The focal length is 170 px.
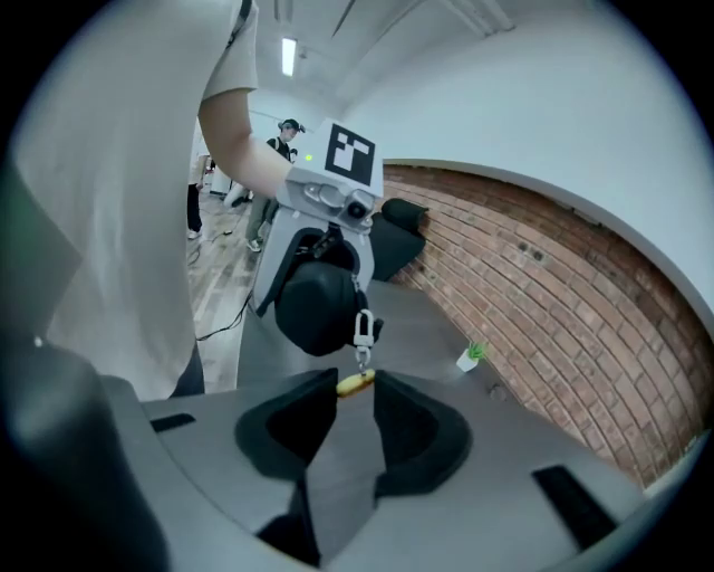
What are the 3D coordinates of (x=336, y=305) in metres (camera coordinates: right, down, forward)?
(-0.015, 0.013, 0.105)

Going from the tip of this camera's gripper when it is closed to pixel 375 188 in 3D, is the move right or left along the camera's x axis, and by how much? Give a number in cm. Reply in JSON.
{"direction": "right", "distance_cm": 2.3}

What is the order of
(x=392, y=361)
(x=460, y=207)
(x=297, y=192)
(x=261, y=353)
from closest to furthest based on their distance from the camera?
1. (x=297, y=192)
2. (x=261, y=353)
3. (x=392, y=361)
4. (x=460, y=207)

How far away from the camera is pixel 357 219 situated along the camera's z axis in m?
0.16

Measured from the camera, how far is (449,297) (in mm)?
759

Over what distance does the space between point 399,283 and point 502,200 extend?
723mm

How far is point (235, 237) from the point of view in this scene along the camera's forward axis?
1.92 m

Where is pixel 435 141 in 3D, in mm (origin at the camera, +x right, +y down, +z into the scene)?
(447, -844, 753)

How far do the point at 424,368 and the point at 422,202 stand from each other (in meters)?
0.98

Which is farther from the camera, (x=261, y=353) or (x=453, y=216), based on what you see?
(x=453, y=216)

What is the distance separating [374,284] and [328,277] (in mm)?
585

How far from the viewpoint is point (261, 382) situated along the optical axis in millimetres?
218

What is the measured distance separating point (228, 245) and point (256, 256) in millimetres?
418

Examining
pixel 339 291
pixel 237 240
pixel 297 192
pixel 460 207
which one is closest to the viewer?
pixel 339 291

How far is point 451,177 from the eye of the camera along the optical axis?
2.632ft

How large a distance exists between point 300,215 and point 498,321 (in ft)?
2.50

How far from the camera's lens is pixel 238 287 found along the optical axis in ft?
4.22

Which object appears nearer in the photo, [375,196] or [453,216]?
[375,196]

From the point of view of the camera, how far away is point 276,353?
0.889 ft

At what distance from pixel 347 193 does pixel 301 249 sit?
0.229 ft

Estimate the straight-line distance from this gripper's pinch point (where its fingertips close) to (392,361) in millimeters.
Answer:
308

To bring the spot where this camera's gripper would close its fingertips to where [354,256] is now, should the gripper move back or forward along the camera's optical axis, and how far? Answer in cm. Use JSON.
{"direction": "forward", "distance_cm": 6.5}

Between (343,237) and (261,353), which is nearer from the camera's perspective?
(343,237)

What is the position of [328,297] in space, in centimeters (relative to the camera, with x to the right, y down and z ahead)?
(-1.9, 0.8, 10.4)

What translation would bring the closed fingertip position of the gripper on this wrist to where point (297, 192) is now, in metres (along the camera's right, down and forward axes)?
(-0.047, -0.134, 0.025)

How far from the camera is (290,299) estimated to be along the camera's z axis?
0.394ft

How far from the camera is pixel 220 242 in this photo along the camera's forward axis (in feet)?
5.52
